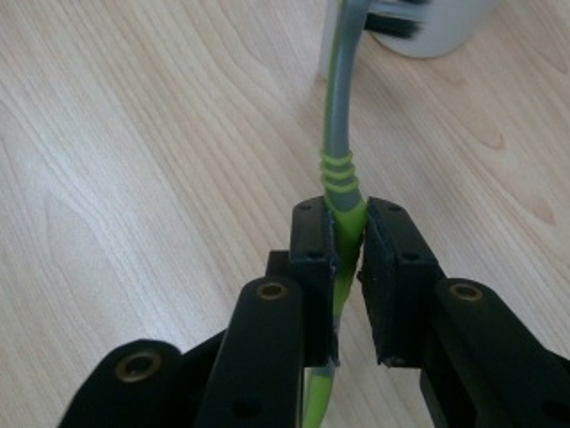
the depth at the white mug located at column 442, row 24? Roughly is fine.
Roughly 185 mm.

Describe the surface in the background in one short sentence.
It is a light-coloured surface with a wood-grain pattern.

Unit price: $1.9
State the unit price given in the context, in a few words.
$1.9 per unit

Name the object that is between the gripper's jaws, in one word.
Toothbrush

How far is the point at column 175, row 129 to the point at column 339, row 98? Roughly is fine.
Estimated: 148 mm.

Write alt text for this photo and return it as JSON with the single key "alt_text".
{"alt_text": "A black robotic gripper holding a green and grey toothbrush above a light wood-grain surface, with a white object partly visible at the top."}

How much distance separates the camera from the point at column 417, row 134? Roughly is fine.
The depth is 211 mm.

Please identify which of the point at column 339, row 98 and the point at column 175, row 129 is nearest the camera.
The point at column 339, row 98 is closest.

